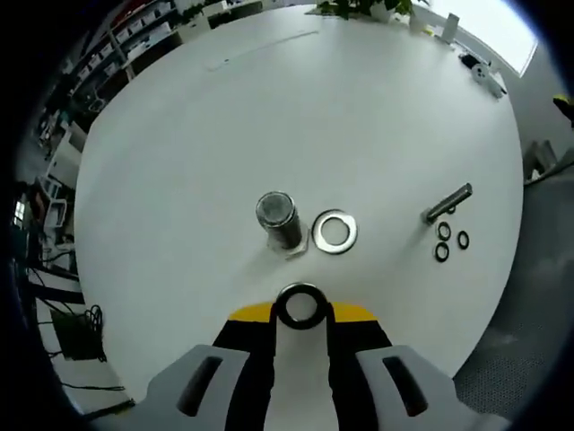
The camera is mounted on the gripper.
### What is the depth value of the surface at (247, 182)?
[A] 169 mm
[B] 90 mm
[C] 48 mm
A

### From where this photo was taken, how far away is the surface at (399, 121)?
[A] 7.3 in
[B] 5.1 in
A

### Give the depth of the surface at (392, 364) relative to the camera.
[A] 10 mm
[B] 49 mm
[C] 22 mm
B

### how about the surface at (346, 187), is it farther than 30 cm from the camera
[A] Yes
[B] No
B

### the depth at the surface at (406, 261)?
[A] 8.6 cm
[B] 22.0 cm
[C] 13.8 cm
C

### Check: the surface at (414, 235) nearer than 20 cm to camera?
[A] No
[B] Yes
B

